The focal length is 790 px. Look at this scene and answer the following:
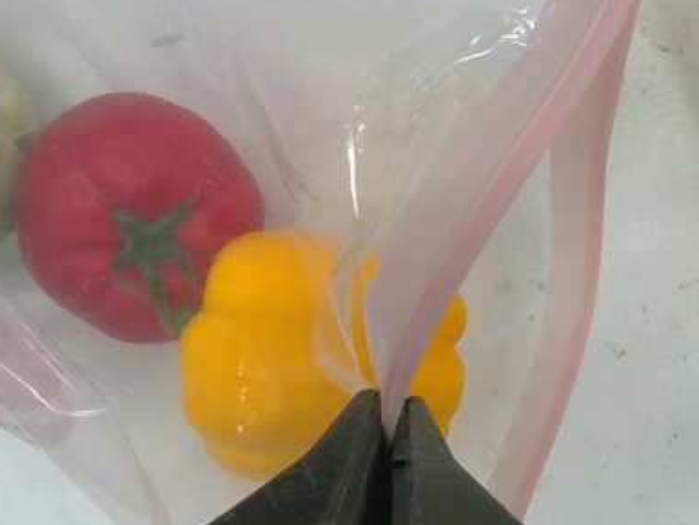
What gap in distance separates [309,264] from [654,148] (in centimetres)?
18.3

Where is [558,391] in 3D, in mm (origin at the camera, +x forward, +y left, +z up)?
(331, -91, -56)

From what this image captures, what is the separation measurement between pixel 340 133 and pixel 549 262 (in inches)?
4.06

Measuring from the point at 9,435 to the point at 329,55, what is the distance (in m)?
0.197

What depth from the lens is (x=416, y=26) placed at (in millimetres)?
329

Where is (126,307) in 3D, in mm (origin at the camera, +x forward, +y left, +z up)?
(255, 70, -15)

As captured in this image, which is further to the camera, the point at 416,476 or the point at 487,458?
the point at 487,458

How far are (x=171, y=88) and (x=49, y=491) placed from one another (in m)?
0.167

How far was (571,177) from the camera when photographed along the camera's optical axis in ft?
1.086

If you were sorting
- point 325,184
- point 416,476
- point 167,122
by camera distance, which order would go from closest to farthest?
point 416,476 < point 167,122 < point 325,184

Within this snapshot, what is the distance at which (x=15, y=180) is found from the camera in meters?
0.252

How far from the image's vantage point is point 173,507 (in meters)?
0.315

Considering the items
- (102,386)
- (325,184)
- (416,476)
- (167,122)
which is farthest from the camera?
(325,184)

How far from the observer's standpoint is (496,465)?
0.329 m

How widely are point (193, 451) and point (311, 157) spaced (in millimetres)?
126

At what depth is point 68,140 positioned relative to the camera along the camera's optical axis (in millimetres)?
251

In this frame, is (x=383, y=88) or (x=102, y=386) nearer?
(x=102, y=386)

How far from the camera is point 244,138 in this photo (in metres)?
0.324

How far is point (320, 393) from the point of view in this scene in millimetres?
219

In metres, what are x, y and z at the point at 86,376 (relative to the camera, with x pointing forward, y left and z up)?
(0.304, 0.098, -0.044)

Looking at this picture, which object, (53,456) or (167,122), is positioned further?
(53,456)

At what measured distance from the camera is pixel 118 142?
0.821 feet

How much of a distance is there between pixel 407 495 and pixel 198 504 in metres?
0.239
